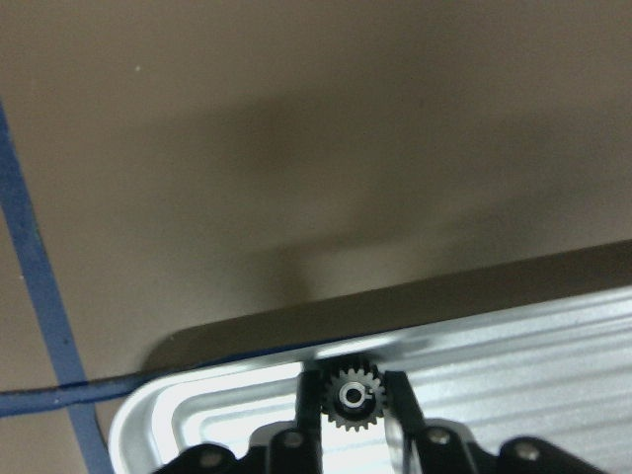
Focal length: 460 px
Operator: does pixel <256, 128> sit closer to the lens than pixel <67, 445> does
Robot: yes
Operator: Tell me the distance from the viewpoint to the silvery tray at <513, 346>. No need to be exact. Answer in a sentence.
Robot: I'd estimate 16 centimetres.
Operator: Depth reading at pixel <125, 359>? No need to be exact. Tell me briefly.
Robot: Estimated at 16 centimetres.
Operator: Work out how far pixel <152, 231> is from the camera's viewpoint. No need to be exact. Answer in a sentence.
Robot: That's 15 centimetres.
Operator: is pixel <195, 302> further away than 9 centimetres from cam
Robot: yes
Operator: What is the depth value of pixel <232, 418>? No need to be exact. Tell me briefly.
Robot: Looks like 16 centimetres.
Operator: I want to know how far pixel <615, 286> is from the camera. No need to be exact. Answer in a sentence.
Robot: It's about 15 centimetres away.
